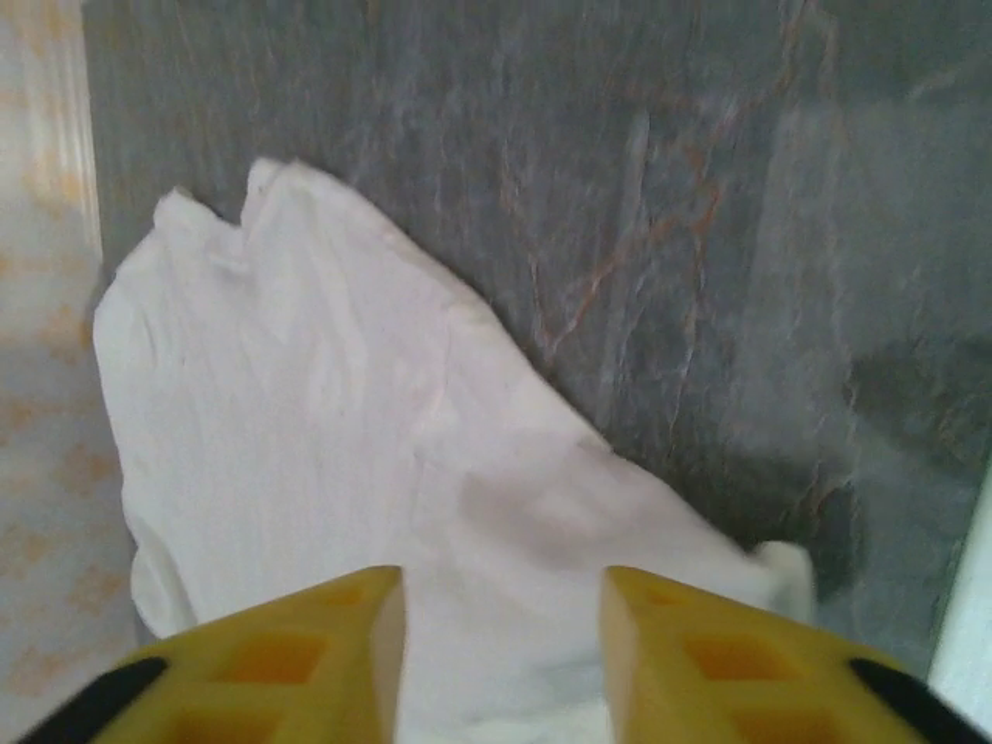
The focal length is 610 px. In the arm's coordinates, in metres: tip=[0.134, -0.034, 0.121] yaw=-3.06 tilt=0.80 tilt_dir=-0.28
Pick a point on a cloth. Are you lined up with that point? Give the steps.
Cloth: at (329, 414)
Going straight down, the gripper lands at: (775, 433)
Gap right in the picture ≈ -0.231 m
Gap up in the picture ≈ -0.038 m (measured in the arm's xy plane; from this camera angle, the point appears above the landing spot)
Picture right, in the arm's axes = (cos(yaw), sin(yaw)) = (cos(-3.06), sin(-3.06)) = (-0.997, -0.082)
Picture up, in the arm's axes = (-sin(yaw), cos(yaw)) = (0.082, -0.997)
Move = gap right × picture right + gap up × picture up = -0.231 × (-0.997, -0.082) + (-0.038) × (0.082, -0.997) = (0.227, 0.057) m
Goal = tip + move = (0.134, -0.034) + (0.227, 0.057) = (0.361, 0.023) m
Length of the move = √(0.227² + 0.057²) = 0.234 m
Lined up (within 0.02 m)? 0.234 ≥ 0.02, so no
